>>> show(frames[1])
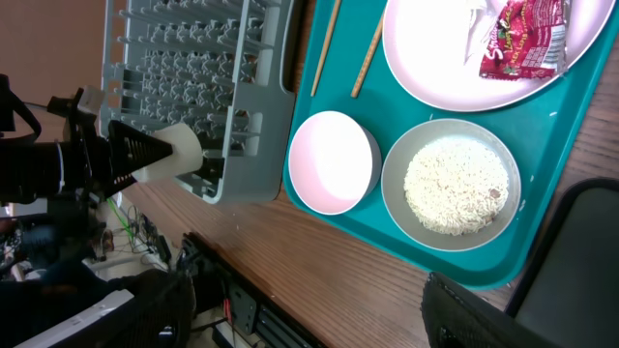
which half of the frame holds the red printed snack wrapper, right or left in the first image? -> Right
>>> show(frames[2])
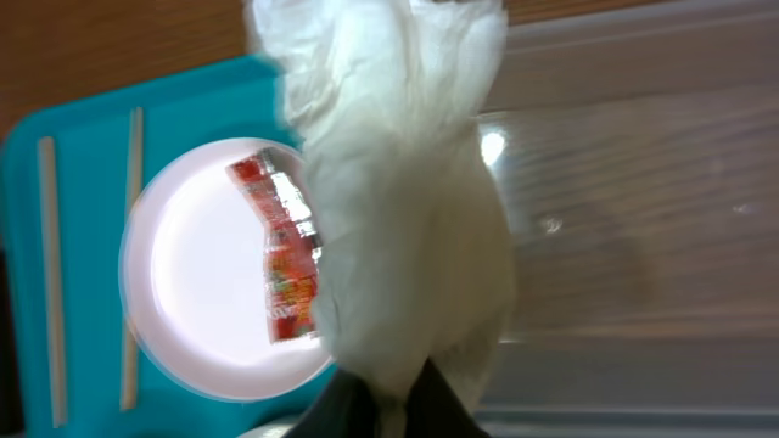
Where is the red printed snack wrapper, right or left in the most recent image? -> Left
